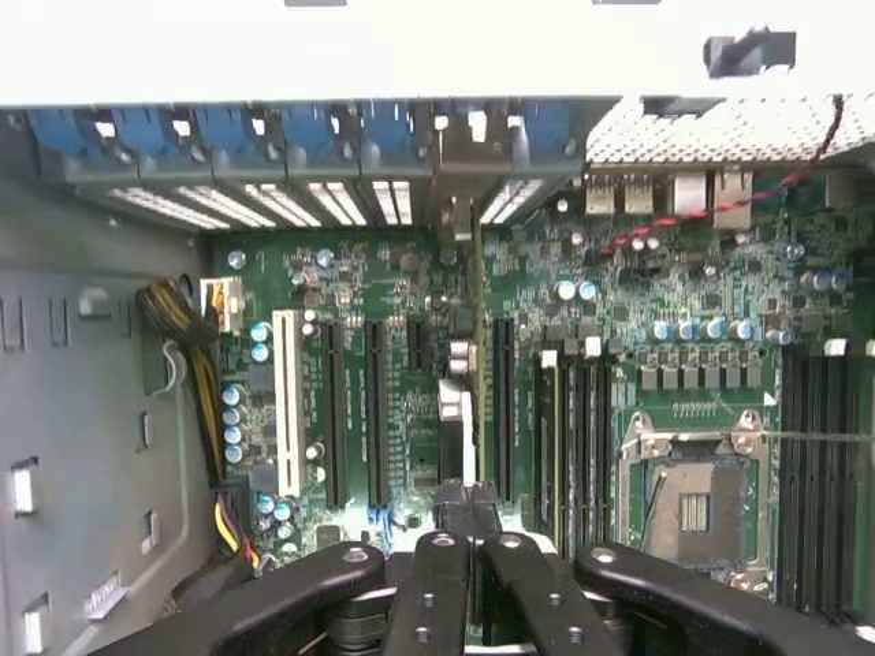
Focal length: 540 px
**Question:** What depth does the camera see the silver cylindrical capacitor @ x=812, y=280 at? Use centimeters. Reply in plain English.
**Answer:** Its depth is about 25.7 cm.

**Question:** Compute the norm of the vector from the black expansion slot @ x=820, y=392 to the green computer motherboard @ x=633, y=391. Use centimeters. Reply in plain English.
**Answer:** approx 9.4 cm

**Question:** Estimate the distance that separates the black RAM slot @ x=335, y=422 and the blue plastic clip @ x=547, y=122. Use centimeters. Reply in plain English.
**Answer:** I get 17.3 cm.

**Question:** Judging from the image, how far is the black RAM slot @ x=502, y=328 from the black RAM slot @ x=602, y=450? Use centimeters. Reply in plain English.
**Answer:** Around 7.8 cm.

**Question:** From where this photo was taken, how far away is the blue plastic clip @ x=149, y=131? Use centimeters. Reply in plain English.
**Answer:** Its depth is about 13.5 cm.

